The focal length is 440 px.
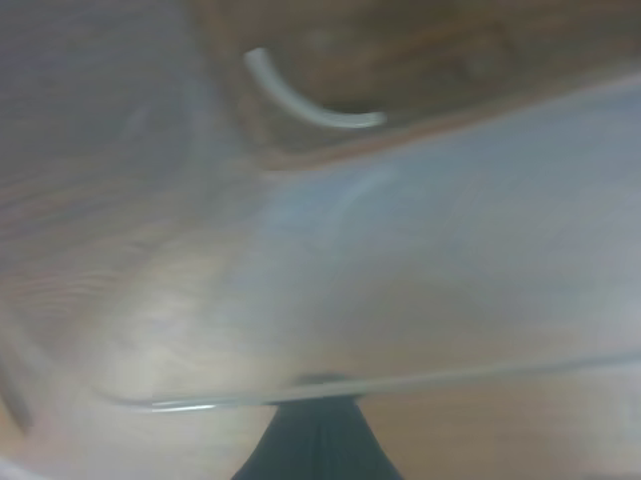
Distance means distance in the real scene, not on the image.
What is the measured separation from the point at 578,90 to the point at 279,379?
0.136m

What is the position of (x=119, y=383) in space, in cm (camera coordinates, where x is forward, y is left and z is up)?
(18.7, 8.7, -6.2)

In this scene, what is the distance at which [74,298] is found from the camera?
0.560ft

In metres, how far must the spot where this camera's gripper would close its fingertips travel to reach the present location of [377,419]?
0.083

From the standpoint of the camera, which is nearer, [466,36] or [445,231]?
[466,36]

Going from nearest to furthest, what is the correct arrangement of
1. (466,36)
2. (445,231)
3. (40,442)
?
(466,36), (445,231), (40,442)

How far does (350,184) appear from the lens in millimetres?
129

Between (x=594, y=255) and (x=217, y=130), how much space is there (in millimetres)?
117

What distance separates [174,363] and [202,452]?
0.051 m

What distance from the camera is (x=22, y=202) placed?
156 millimetres

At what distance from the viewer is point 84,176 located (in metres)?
0.146

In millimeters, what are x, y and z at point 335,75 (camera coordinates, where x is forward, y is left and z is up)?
(117, -4, 45)

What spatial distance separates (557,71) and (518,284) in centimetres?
6.2

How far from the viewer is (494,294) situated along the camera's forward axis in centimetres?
13.5

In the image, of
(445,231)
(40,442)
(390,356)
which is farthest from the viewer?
(40,442)

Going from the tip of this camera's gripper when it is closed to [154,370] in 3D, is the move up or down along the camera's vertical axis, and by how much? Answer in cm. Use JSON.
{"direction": "down", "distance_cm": 2.0}

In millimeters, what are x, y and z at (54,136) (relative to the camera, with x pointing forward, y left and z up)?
(142, 87, 34)

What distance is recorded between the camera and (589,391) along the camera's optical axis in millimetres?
143

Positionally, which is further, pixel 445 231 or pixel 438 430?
pixel 438 430

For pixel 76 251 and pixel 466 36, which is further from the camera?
pixel 76 251

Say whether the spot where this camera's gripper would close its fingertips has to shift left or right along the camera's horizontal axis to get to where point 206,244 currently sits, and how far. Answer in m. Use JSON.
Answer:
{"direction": "left", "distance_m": 0.039}

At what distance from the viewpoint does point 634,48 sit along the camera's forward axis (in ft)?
0.333

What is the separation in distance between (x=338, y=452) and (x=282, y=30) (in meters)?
0.102

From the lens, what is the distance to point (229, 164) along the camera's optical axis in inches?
5.29

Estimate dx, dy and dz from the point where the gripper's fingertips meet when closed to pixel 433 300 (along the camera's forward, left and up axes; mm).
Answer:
(45, -37, 14)

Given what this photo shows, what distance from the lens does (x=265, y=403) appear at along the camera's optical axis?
175 millimetres
